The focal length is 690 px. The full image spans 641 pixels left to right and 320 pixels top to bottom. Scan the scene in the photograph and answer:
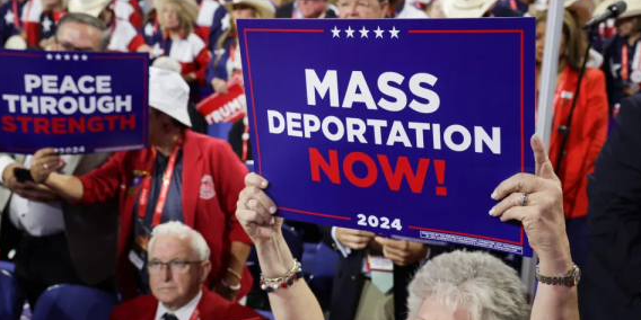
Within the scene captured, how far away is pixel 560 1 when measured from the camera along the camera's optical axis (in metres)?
2.13

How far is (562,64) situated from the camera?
351cm

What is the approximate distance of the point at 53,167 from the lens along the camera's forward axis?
292cm

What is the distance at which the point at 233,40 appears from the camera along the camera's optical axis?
6.07 metres

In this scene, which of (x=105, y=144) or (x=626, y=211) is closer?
(x=626, y=211)

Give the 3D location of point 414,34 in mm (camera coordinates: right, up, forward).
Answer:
(186, 248, 1356)

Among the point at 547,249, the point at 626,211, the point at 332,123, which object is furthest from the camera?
the point at 626,211

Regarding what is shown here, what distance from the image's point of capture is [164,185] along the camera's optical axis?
2.95 meters

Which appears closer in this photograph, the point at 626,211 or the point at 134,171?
the point at 626,211

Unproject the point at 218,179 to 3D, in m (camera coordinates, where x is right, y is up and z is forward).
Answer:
(-0.45, -0.09, 3.01)

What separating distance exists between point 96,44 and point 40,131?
2.59 feet

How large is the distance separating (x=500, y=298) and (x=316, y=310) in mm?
452

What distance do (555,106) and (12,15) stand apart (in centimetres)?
703

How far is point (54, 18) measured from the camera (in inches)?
286

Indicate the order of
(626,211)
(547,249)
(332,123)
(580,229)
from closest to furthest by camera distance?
(547,249)
(332,123)
(626,211)
(580,229)

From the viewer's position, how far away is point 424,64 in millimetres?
1364

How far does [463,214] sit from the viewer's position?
4.65ft

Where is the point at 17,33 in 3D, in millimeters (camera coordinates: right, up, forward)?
(-3596, 1507, 8150)

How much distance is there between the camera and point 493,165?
4.46ft

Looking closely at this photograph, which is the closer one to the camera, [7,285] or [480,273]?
[480,273]

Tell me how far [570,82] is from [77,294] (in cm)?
257

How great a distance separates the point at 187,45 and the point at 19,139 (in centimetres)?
373

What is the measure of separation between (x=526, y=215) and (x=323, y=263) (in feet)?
6.46
